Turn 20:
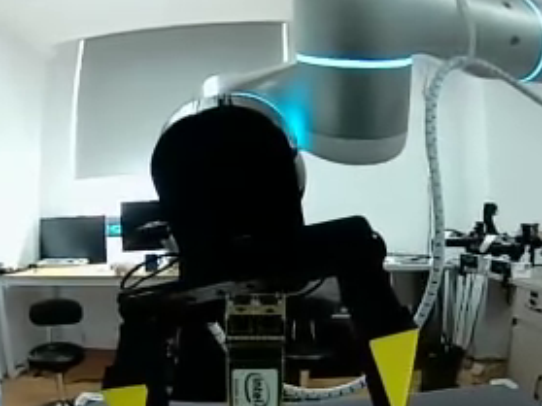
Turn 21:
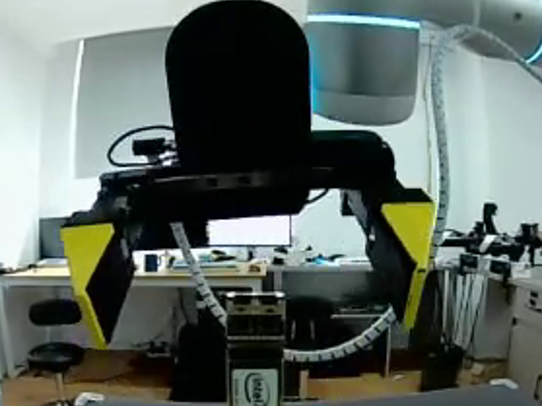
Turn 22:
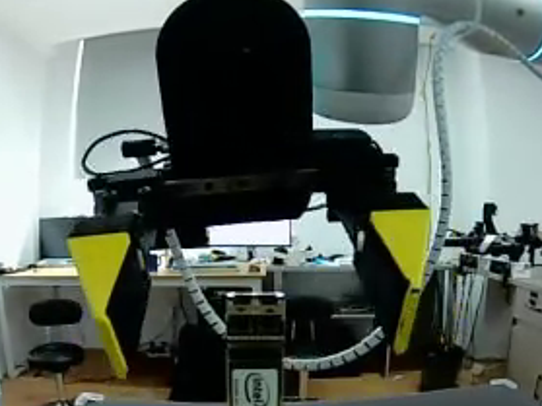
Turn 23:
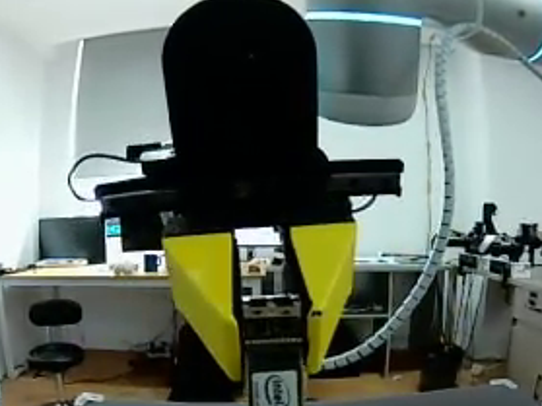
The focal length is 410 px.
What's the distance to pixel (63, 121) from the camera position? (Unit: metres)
2.99 m.

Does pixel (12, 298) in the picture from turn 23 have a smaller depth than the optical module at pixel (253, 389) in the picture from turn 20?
Nope.

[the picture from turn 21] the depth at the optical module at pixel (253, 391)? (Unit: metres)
0.10 m.

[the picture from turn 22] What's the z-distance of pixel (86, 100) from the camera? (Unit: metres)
3.00 m.

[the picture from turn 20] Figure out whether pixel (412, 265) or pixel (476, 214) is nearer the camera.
Pixel (412, 265).

